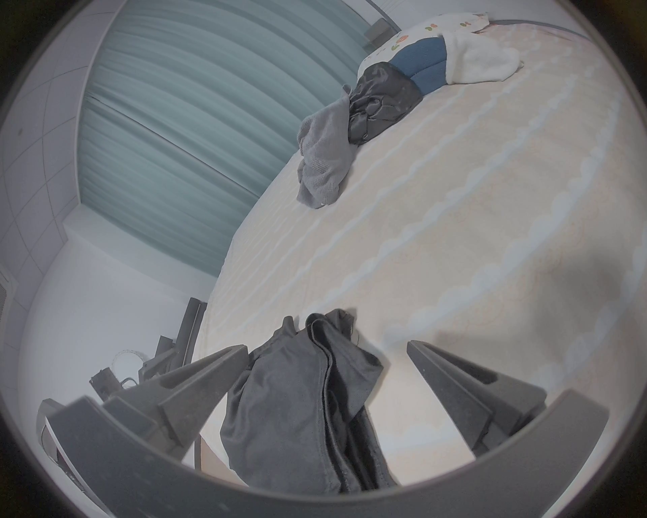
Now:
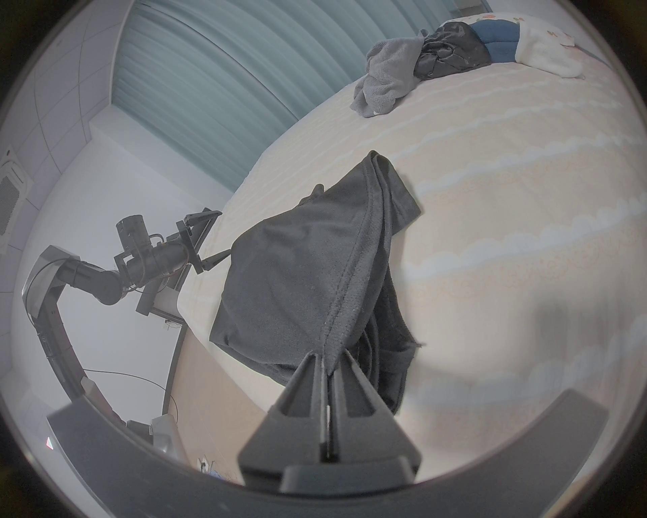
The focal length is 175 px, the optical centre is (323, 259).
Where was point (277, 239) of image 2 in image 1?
[263, 386]
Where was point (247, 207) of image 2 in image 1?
[229, 313]
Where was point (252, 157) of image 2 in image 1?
[226, 240]
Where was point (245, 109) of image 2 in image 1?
[208, 197]
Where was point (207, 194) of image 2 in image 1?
[191, 284]
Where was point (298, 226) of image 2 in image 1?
[279, 377]
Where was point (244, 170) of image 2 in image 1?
[221, 254]
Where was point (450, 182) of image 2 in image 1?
[421, 329]
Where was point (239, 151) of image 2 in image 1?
[212, 237]
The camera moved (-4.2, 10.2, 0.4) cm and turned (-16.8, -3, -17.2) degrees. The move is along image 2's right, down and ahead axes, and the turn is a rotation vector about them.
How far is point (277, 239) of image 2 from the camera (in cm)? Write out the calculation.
Match in image 1: (263, 386)
Lens distortion: too large to triangulate
Estimated depth ≈ 22.6 cm
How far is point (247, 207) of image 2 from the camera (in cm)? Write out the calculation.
Match in image 1: (229, 313)
Lens distortion: too large to triangulate
Estimated depth ≈ 55.1 cm
